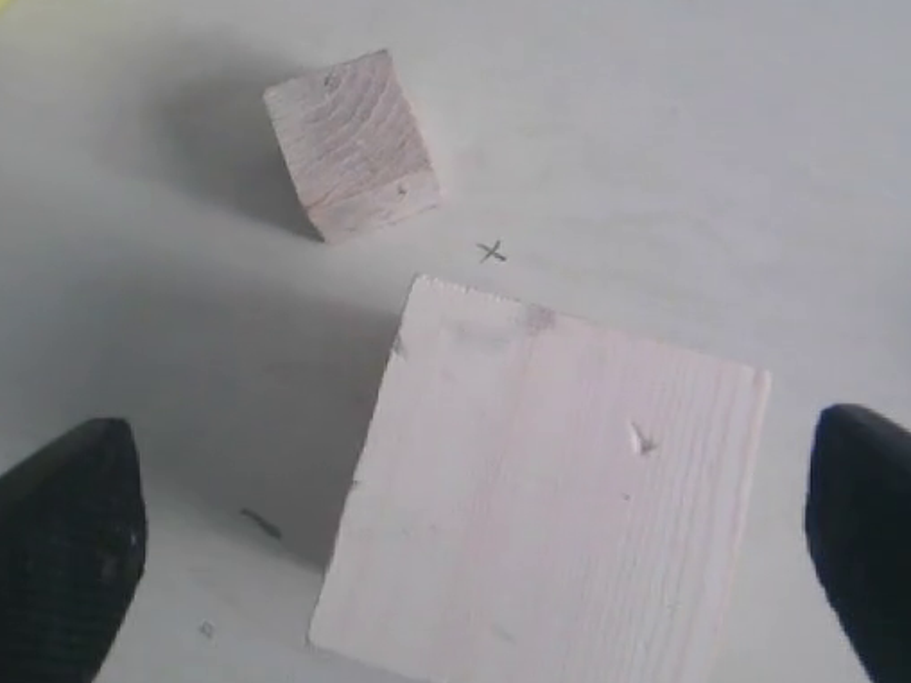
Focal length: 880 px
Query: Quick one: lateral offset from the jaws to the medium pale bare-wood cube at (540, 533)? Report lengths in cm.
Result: right: 1.5 cm
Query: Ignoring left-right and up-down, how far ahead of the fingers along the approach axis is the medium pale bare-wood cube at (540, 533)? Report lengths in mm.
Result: 48 mm
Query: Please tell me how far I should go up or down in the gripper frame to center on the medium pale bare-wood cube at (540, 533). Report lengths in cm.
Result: down: 4.9 cm
